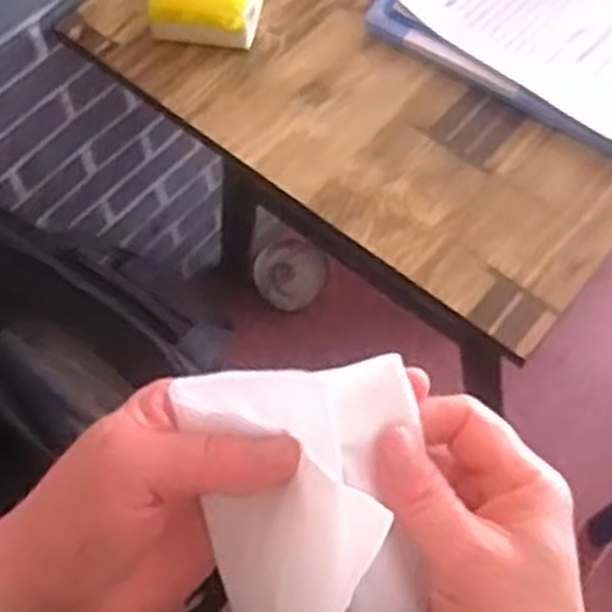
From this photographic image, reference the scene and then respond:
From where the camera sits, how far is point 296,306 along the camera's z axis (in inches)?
65.19

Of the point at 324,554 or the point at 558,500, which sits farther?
the point at 558,500

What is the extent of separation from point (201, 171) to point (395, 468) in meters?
1.128

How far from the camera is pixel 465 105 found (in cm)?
92.5

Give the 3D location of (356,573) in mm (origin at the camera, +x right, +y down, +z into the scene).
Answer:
(17, 85, 305)

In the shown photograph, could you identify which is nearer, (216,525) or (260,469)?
(260,469)

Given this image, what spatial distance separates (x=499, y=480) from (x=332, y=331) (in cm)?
128.4

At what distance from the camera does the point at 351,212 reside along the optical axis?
87.4 cm

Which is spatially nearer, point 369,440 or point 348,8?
point 369,440

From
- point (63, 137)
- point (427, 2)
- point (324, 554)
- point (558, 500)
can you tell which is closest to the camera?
point (324, 554)

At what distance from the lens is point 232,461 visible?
32.1 cm

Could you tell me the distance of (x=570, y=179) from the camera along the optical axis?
2.872 ft

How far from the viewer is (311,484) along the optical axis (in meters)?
0.313

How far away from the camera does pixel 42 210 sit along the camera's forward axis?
46.70 inches

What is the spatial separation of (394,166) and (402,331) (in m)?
0.754

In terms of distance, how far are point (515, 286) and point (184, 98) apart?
0.382m

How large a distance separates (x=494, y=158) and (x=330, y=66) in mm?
200

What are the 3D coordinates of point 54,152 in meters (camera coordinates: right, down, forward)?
(-0.301, -0.187, 1.139)

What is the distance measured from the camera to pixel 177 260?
1513 millimetres

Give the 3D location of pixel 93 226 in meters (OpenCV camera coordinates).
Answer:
(-0.289, -0.111, 1.300)

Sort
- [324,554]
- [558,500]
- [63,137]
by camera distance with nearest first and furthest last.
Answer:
[324,554] < [558,500] < [63,137]

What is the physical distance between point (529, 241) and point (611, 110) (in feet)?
0.522

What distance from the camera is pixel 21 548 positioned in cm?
32.5
